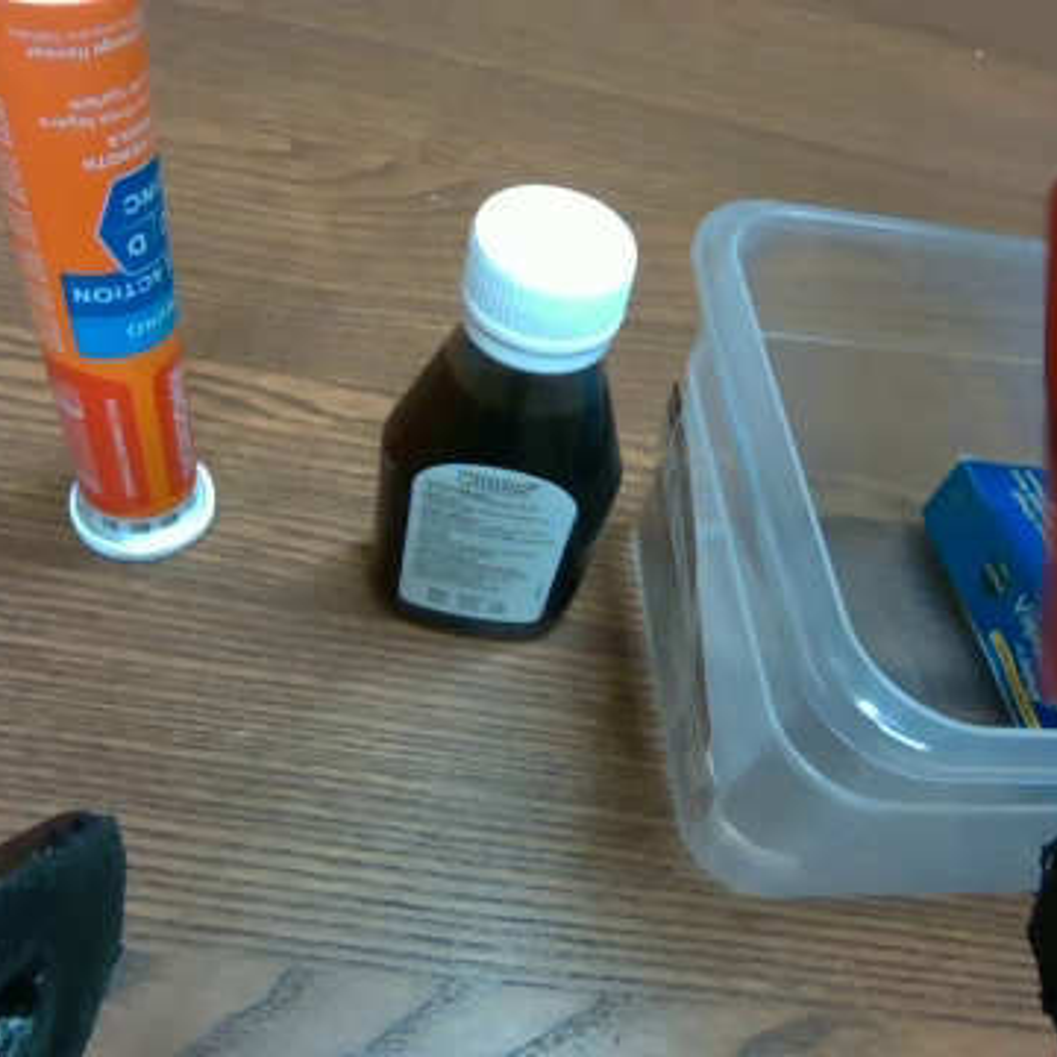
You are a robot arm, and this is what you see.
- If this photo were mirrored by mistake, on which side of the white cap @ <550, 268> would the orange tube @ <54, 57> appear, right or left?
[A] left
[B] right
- B
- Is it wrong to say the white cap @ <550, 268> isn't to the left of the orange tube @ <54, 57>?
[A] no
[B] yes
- A
